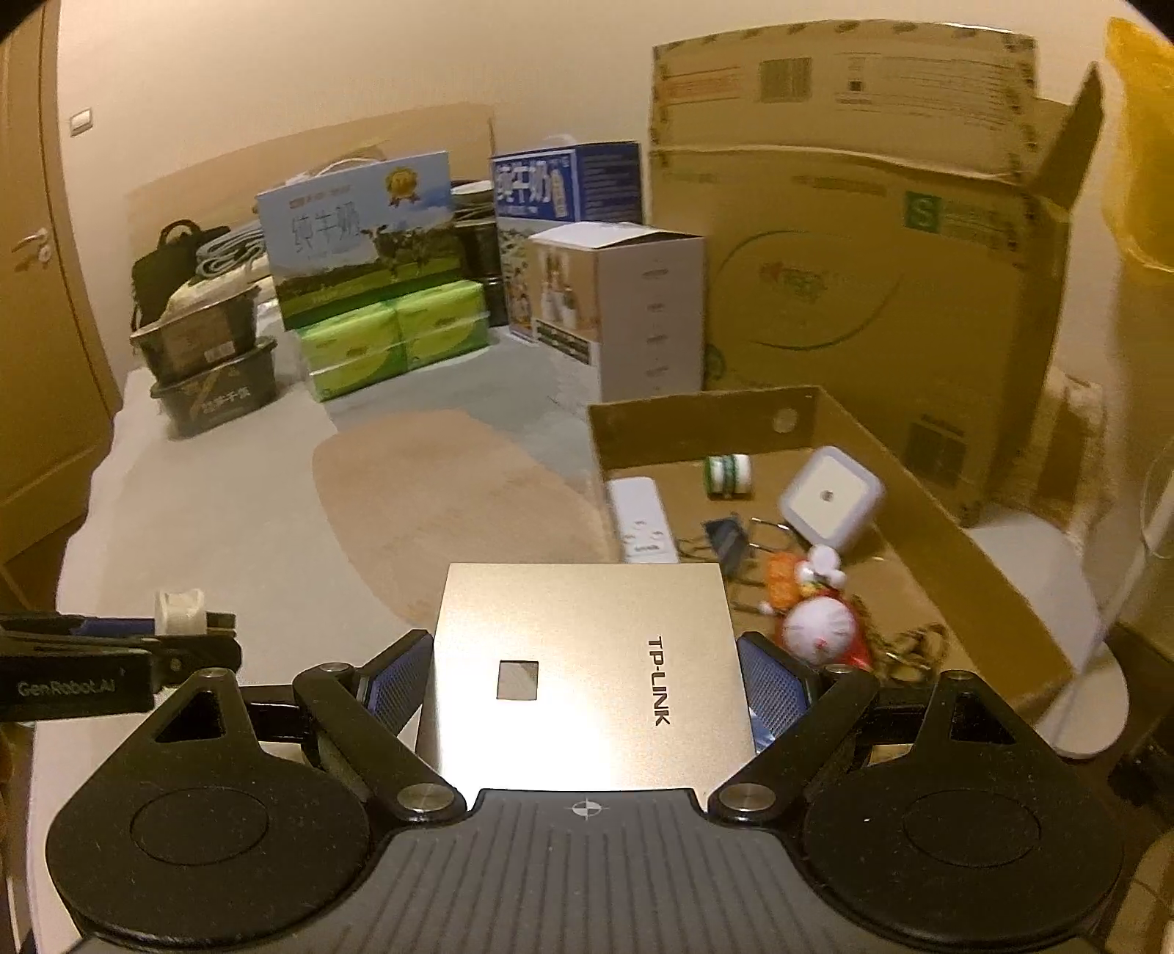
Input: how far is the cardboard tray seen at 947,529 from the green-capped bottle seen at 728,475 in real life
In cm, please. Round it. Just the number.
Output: 17
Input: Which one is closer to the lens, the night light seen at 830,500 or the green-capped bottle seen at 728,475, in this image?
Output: night light
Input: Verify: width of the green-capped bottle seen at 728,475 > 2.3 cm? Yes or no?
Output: yes
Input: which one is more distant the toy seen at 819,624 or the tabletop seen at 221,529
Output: tabletop
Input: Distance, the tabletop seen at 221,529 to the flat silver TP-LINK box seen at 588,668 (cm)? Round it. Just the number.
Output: 48
